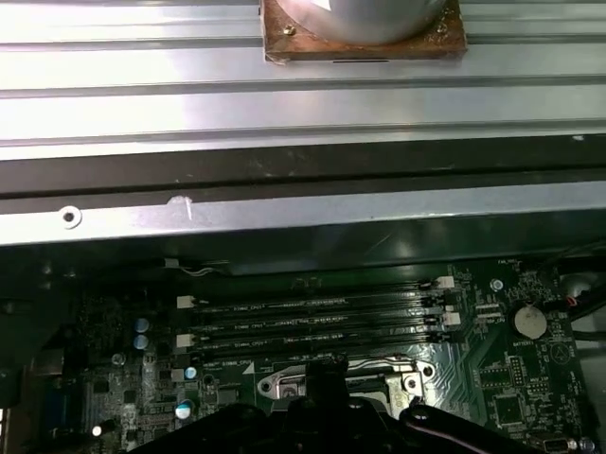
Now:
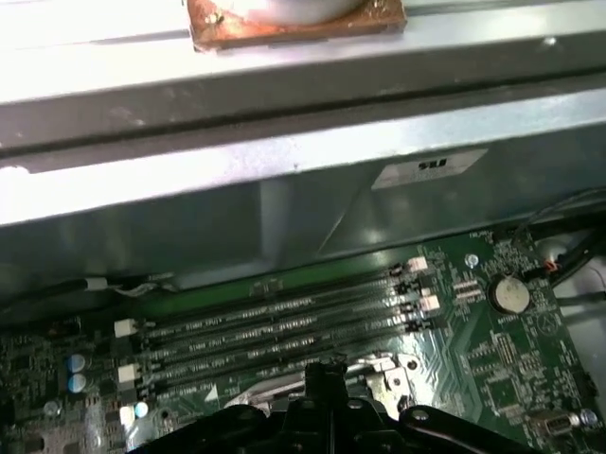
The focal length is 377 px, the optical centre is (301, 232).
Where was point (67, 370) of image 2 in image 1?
[133, 330]
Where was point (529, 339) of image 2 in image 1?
[541, 364]
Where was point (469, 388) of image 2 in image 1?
[477, 400]
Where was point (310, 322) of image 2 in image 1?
[341, 319]
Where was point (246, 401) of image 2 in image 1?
[278, 380]
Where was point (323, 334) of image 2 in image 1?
[351, 332]
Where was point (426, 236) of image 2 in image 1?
[457, 257]
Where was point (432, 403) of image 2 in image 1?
[441, 407]
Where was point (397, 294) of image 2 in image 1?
[422, 306]
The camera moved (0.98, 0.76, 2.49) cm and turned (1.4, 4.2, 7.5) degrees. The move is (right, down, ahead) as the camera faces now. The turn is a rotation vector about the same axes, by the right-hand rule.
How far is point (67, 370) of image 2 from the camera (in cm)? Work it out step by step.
In image 1: (133, 330)
Lens distortion: small
Without the rotation = (133, 330) rotated by (-1.4, -4.2, -7.5) degrees = (113, 367)
Shift in x = 113 - 67 = 46 px
Pixels from centre = 113 - 301 = -188 px
Depth = (focal length × move right - pixels from centre × move ahead) / shift = (377 × 0.98 - (-188) × 2.49) / 46 = (369.46 - (-468.12)) / 46 = 837.58 / 46 = 18.2 cm
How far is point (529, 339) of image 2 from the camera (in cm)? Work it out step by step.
In image 1: (541, 364)
Lens distortion: small
Without the rotation = (541, 364) rotated by (-1.4, -4.2, -7.5) degrees = (520, 339)
Shift in x = 520 - 529 = -9 px, too small to triangulate
Depth by eye ≈ 21.0 cm
